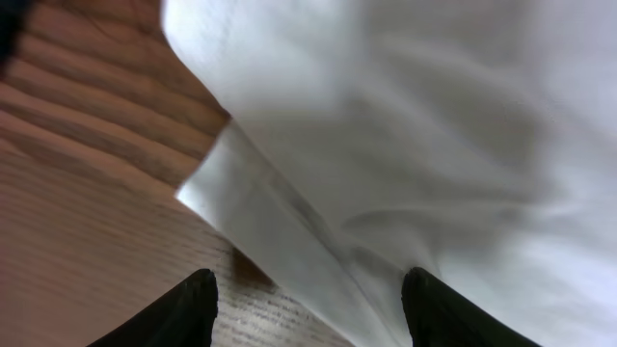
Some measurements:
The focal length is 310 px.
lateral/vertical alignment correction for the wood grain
0.067 m left / 0.042 m up
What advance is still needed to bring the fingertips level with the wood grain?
0.033 m
